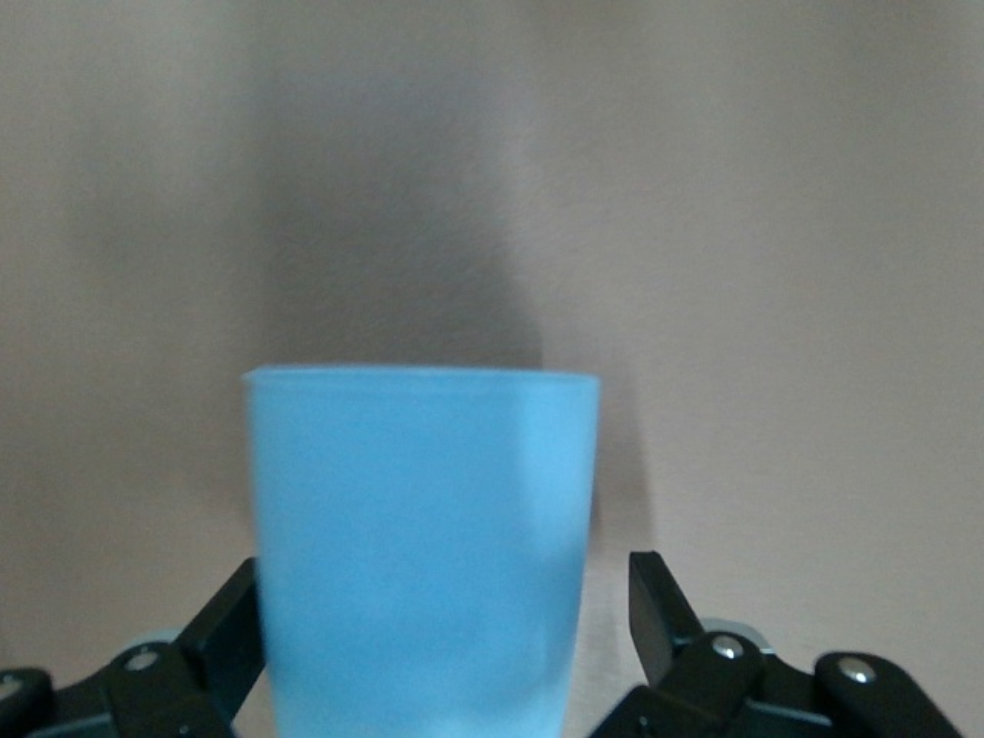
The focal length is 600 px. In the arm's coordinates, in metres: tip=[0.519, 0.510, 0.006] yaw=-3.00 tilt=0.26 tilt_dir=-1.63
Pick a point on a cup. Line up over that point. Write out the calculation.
Cup: pixel (420, 540)
Where the gripper would land: (456, 588)
Gap right in the image: about -0.007 m
Gap up in the image: about 0.019 m
Image right, in the arm's axes = (cos(yaw), sin(yaw)) = (cos(-3.00), sin(-3.00)) = (-0.990, -0.141)
Image up, in the arm's axes = (-sin(yaw), cos(yaw)) = (0.141, -0.990)
Move = gap right * image right + gap up * image up = -0.007 * (-0.990, -0.141) + 0.019 * (0.141, -0.990) = (0.010, -0.018) m
Goal = tip + move = (0.519, 0.510) + (0.010, -0.018) = (0.529, 0.492) m
Length of the move = sqrt(0.010^2 + (-0.018)^2) = 0.021 m
Lined up already (within 0.02 m)? 0.021 >= 0.02, so no
